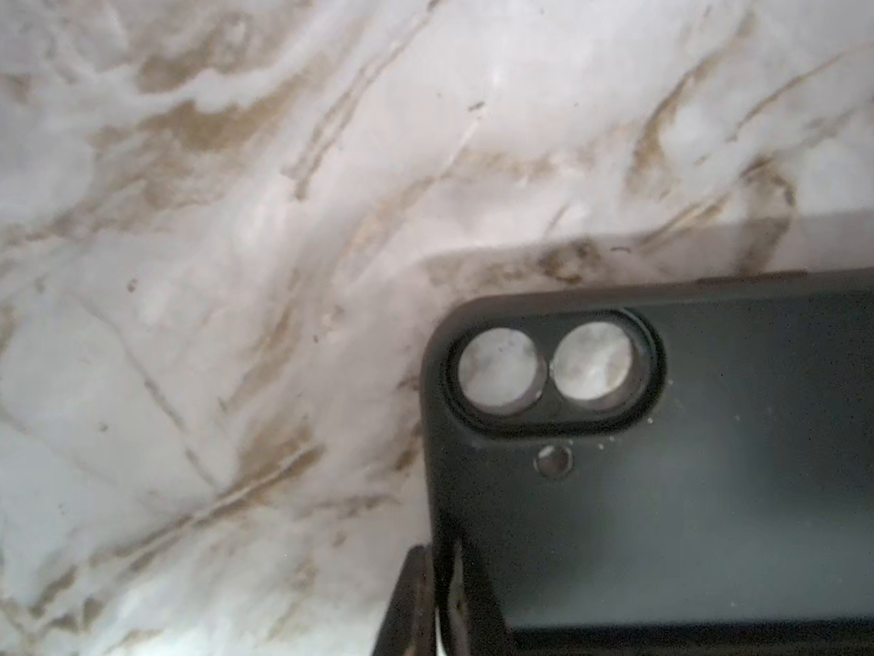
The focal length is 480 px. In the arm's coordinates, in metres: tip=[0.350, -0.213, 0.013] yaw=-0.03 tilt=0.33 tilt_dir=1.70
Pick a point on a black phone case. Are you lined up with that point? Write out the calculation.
Black phone case: pixel (851, 499)
Going straight down, the gripper lands at: (444, 563)
Error right in the image ≈ 0.078 m
Error up in the image ≈ 0.016 m
Image right, in the arm's axes = (cos(yaw), sin(yaw)) = (cos(-0.03), sin(-0.03)) = (1.000, -0.030)
Image up, in the arm's axes = (-sin(yaw), cos(yaw)) = (0.030, 1.000)
Move = error right * image right + error up * image up = 0.078 * (1.000, -0.030) + 0.016 * (0.030, 1.000) = (0.078, 0.014) m
Target = tip + move = (0.350, -0.213) + (0.078, 0.014) = (0.428, -0.199) m
Distance to move = sqrt(0.078^2 + 0.014^2) = 0.079 m
Lined up (within 0.02 m)? 0.079 >= 0.02, so no
